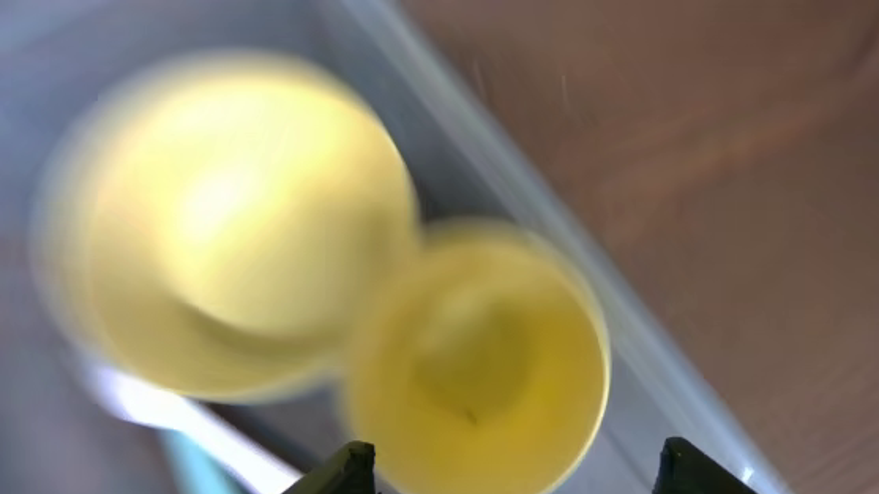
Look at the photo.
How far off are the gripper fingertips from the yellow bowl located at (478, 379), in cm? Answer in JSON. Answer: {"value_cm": 13}
